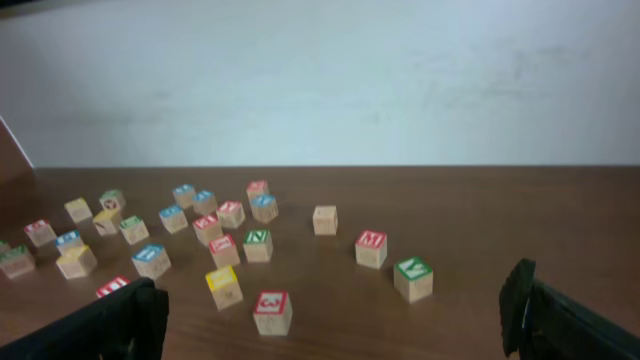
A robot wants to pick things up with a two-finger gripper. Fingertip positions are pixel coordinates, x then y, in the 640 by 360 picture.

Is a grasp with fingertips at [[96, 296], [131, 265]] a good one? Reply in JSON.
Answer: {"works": false, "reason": "misses"}

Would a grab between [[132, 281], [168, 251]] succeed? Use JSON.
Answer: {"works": true}

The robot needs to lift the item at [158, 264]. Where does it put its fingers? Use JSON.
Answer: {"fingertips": [[130, 283], [172, 250]]}

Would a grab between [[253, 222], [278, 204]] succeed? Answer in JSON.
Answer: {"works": true}

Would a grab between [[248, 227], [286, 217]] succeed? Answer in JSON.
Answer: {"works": false, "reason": "misses"}

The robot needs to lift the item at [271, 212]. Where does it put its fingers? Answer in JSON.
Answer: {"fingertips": [[247, 216], [283, 208]]}

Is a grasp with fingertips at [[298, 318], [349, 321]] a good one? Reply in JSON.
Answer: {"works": false, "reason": "misses"}

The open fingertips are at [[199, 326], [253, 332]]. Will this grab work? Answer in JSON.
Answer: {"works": false, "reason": "finger_hits_object"}

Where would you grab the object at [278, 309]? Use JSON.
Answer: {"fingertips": [[251, 317], [300, 319]]}

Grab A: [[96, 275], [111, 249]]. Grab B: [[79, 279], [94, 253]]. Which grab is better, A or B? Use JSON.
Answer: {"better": "B", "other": "misses"}

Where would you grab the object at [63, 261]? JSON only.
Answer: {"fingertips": [[55, 279], [103, 254]]}

